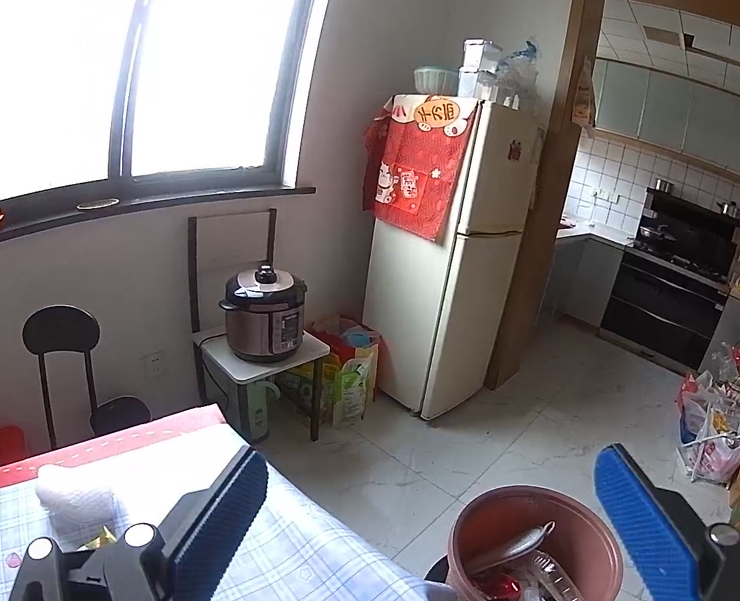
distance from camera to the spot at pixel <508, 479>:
1.47 m
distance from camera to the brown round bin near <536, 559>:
0.47 m
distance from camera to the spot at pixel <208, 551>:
0.07 m
